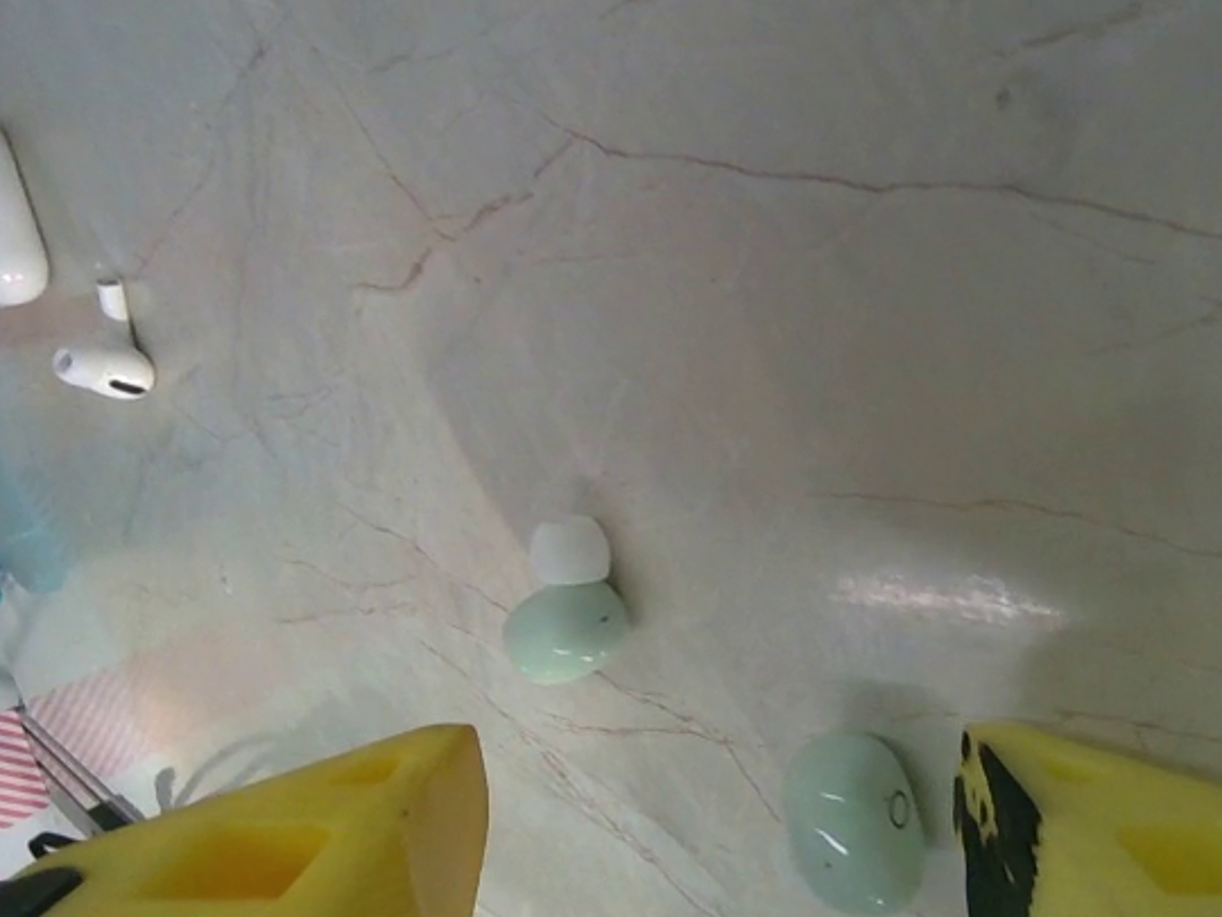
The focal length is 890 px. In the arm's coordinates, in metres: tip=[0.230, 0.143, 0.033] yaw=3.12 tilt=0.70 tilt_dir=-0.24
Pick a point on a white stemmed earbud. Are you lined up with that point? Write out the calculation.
White stemmed earbud: pixel (114, 370)
Going straight down, the gripper lands at: (841, 669)
Gap right in the image ≈ -0.219 m
Gap up in the image ≈ 0.008 m
Image right, in the arm's axes = (cos(yaw), sin(yaw)) = (cos(3.12), sin(3.12)) = (-1.000, 0.022)
Image up, in the arm's axes = (-sin(yaw), cos(yaw)) = (-0.022, -1.000)
Move = gap right * image right + gap up * image up = -0.219 * (-1.000, 0.022) + 0.008 * (-0.022, -1.000) = (0.219, -0.013) m
Target = tip + move = (0.230, 0.143) + (0.219, -0.013) = (0.449, 0.130) m
Length of the move = sqrt(0.219^2 + (-0.013)^2) = 0.219 m
Lined up (within 0.02 m)? 0.219 >= 0.02, so no
